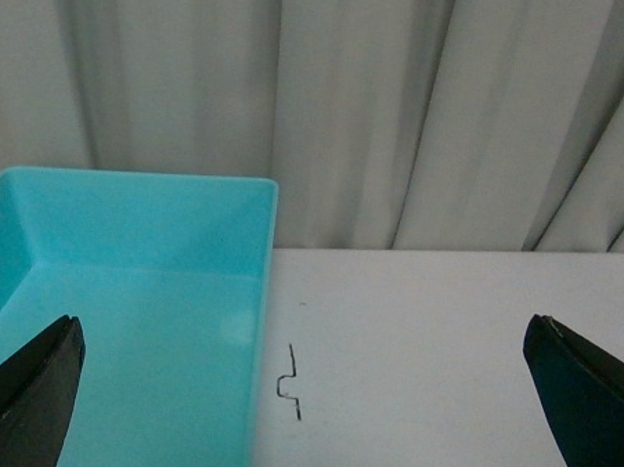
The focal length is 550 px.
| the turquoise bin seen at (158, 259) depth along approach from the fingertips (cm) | 34 |
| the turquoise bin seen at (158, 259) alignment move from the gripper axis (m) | 0.09 left, 0.23 down |
